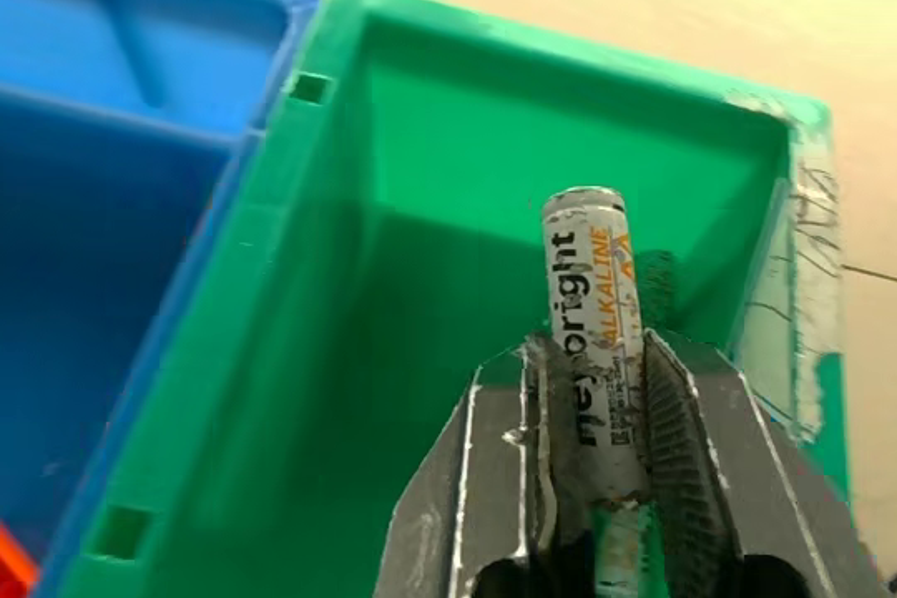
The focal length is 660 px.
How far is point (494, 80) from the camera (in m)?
0.147
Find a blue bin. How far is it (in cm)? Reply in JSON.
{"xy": [145, 52], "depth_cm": 17.6}
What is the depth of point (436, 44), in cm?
14.2
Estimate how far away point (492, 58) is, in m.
0.143
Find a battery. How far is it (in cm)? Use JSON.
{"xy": [595, 323], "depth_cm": 9.4}
